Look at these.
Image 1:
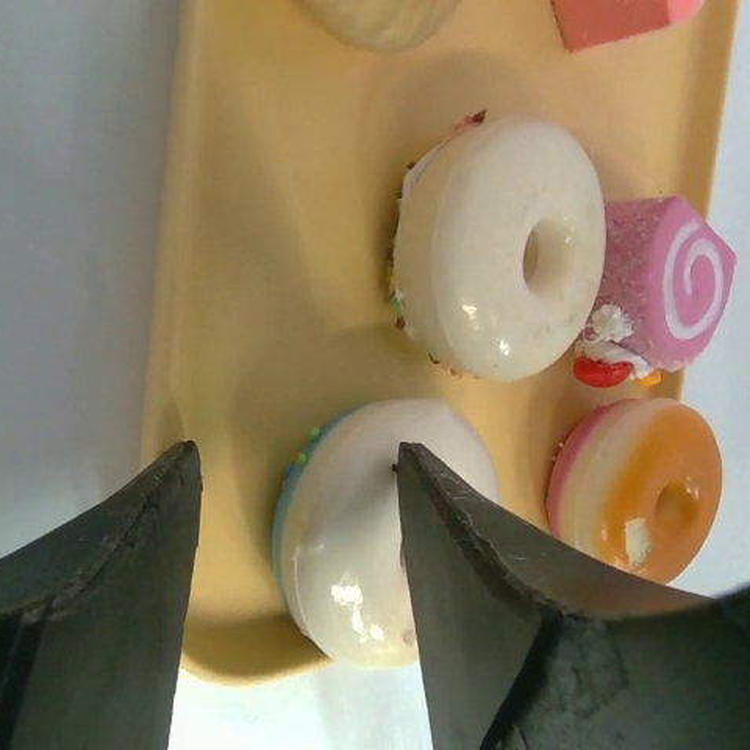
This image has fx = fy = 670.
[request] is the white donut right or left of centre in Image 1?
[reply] Right.
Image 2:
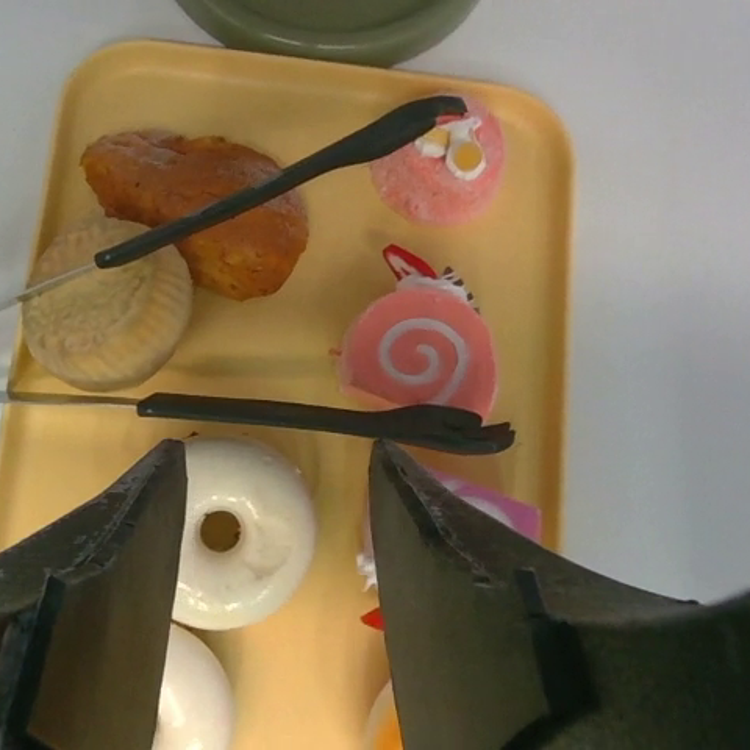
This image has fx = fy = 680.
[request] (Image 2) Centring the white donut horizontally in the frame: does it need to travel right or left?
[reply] Right.
